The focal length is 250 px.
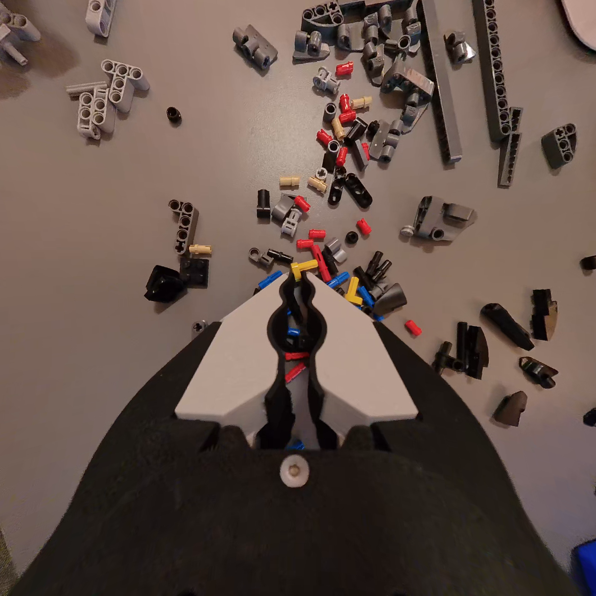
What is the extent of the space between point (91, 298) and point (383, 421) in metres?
0.172

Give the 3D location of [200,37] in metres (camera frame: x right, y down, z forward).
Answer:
(-0.060, -0.161, 0.154)

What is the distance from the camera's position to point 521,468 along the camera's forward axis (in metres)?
0.162

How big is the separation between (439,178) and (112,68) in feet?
0.692

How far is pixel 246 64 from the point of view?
156mm

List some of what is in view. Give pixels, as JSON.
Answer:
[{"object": "yellow connector", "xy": [301, 267]}]

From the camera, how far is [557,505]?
0.534 feet

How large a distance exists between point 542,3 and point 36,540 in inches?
18.14

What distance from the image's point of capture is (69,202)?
14.9 cm

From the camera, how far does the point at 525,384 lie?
0.163m

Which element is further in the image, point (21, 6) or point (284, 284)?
point (21, 6)

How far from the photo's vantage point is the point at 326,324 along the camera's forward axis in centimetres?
9.4

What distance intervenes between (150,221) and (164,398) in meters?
0.125

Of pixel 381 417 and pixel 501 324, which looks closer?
pixel 381 417

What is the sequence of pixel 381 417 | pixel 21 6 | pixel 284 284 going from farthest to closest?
pixel 21 6
pixel 284 284
pixel 381 417

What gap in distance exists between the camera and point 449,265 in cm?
16.2

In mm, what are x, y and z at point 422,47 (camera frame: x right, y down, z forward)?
(80, -162, 161)

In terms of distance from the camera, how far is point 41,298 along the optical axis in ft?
0.486
